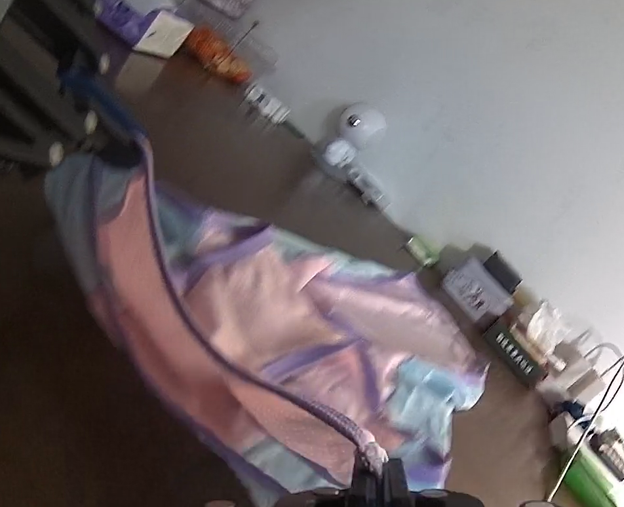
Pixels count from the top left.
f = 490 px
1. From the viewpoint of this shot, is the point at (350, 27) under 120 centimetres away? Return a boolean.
true
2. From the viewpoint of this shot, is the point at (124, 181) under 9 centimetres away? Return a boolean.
false
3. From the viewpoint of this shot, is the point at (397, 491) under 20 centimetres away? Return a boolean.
true
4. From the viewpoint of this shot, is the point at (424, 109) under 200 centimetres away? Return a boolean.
true
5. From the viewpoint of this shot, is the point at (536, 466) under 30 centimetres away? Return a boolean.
false
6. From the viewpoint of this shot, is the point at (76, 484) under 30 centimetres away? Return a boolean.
true
